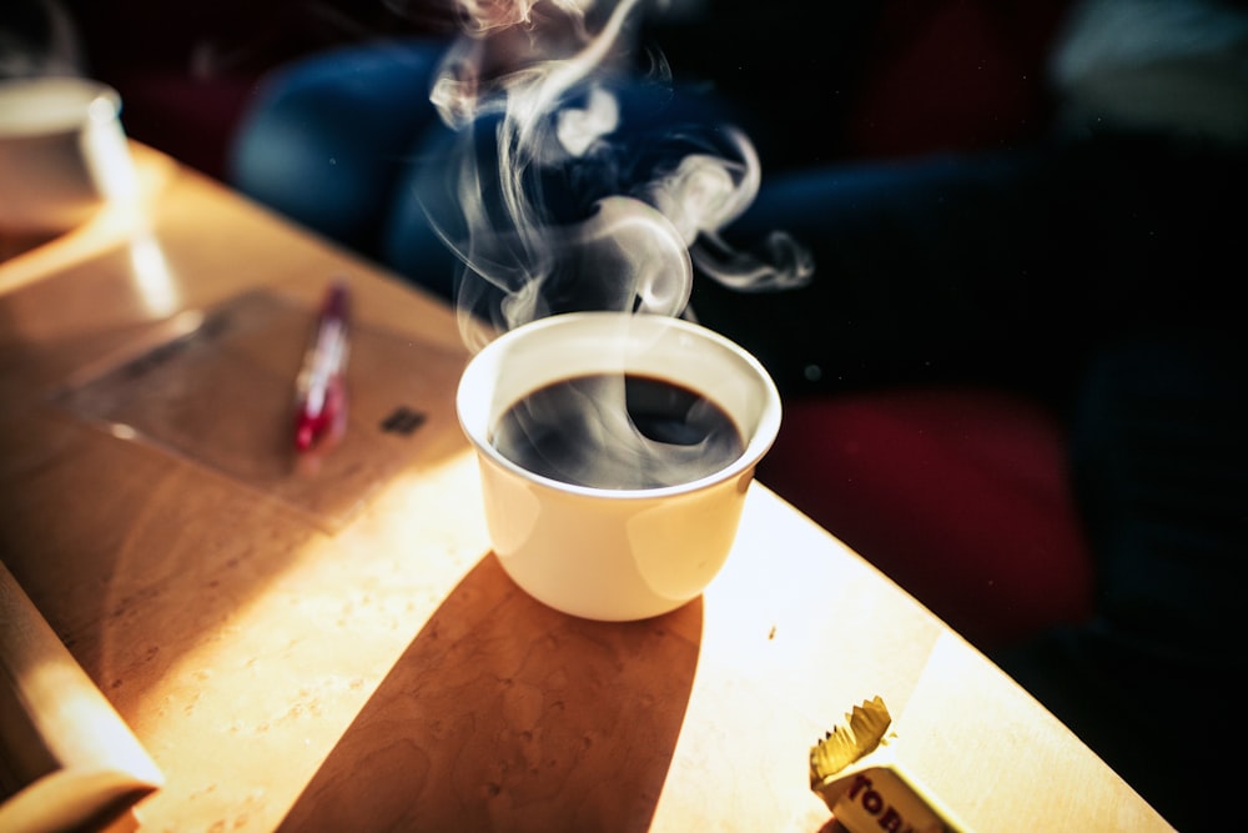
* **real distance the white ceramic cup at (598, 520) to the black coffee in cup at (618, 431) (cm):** 5
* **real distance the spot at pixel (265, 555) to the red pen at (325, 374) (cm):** 9
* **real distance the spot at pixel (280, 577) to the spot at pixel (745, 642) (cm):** 14
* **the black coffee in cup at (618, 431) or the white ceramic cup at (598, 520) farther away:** black coffee in cup
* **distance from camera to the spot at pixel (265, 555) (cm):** 30
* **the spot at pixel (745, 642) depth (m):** 0.28
